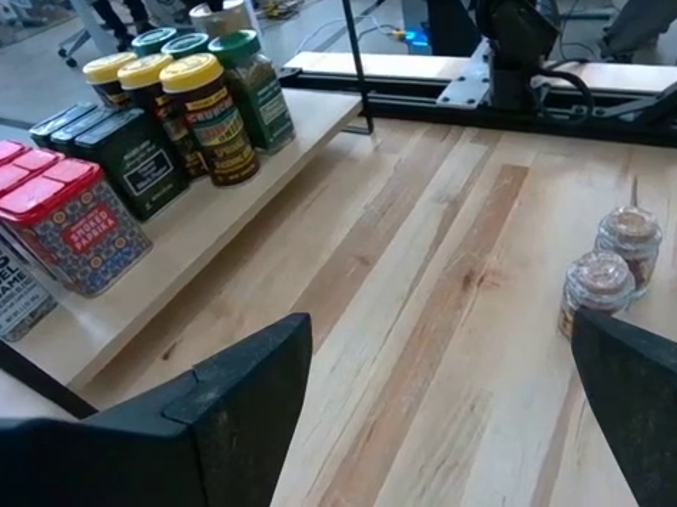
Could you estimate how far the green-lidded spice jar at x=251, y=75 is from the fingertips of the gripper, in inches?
14.9 in
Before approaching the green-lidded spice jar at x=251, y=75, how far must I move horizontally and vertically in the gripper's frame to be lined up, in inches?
left by 5.5 in / up by 2.5 in
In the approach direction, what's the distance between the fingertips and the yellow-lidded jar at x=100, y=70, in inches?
13.4 in
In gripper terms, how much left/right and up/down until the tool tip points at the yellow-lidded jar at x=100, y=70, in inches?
left by 10.7 in / up by 2.7 in
